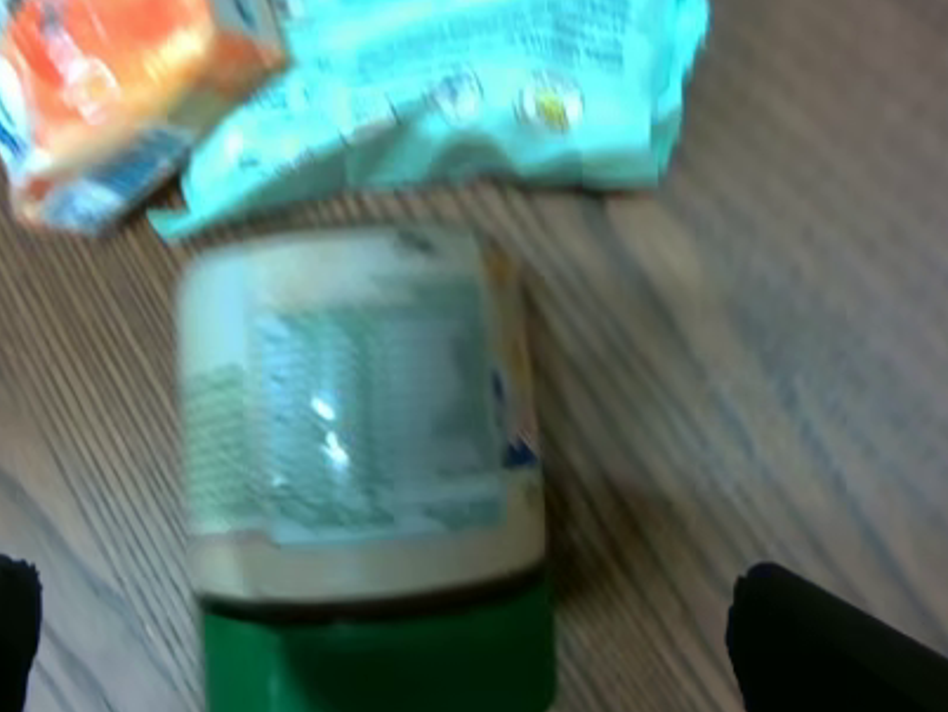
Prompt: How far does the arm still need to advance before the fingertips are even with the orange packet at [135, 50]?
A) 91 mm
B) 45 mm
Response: A

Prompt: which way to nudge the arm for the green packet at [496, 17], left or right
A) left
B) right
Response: B

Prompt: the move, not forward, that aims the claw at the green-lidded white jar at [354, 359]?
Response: left: 5 mm, up: 17 mm

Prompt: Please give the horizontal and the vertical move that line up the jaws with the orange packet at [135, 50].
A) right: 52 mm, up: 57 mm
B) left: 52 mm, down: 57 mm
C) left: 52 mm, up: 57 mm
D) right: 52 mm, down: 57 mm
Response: C

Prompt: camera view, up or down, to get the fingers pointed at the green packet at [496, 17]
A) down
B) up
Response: B

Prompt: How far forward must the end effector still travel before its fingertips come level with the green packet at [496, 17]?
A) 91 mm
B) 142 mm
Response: A

